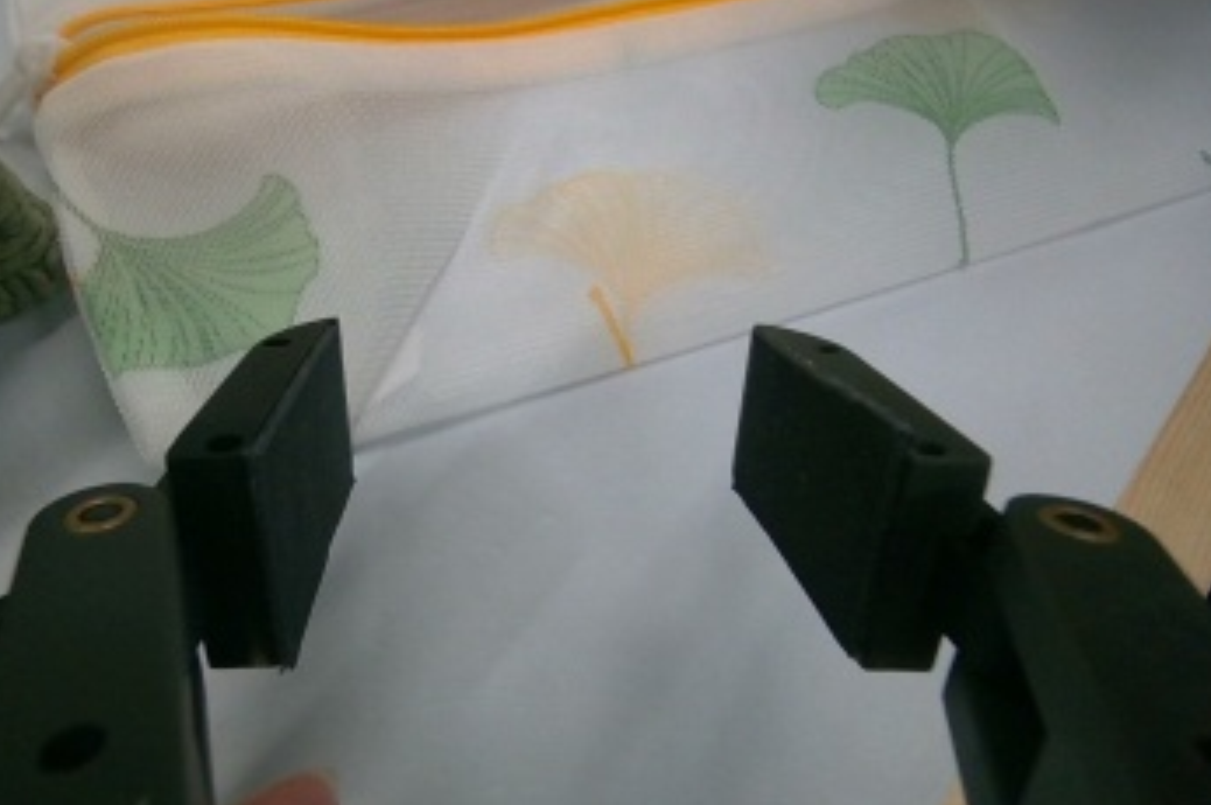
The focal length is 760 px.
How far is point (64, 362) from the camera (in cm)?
12.9
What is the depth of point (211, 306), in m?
0.13
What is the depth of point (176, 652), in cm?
5.6
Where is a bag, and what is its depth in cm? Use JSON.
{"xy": [551, 176], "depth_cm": 15.3}
